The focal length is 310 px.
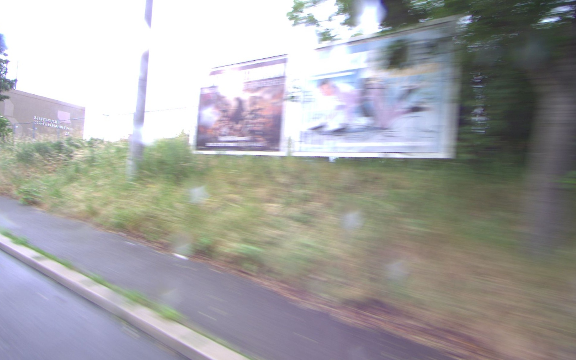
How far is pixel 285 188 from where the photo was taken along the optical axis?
679 cm

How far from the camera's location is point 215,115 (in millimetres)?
10174

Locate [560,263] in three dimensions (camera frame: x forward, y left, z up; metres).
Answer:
(3.72, -3.32, -0.98)

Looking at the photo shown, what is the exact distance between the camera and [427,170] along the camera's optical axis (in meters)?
6.28

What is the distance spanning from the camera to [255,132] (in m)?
9.17

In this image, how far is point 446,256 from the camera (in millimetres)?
4317

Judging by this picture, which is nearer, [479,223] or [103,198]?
[479,223]

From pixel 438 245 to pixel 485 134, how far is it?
10.7 feet

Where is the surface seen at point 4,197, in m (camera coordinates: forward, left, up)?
(9.74, 8.79, -0.51)

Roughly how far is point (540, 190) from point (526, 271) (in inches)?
42.7

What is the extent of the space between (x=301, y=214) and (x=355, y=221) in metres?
1.20

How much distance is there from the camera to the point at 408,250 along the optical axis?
467 cm

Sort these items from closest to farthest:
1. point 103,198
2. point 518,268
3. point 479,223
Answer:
point 518,268
point 479,223
point 103,198

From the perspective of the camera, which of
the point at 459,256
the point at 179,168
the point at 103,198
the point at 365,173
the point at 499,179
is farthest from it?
the point at 179,168

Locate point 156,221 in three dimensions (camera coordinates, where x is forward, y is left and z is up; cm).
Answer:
(646, 273, -83)

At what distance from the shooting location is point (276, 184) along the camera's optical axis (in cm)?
724

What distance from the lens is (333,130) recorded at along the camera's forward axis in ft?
25.6

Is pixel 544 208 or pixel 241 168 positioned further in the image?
pixel 241 168

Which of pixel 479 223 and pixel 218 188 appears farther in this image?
pixel 218 188

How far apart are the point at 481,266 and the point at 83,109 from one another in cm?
6472

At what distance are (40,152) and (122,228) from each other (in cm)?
897

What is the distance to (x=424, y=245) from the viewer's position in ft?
15.1

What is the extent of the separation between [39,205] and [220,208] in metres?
5.69
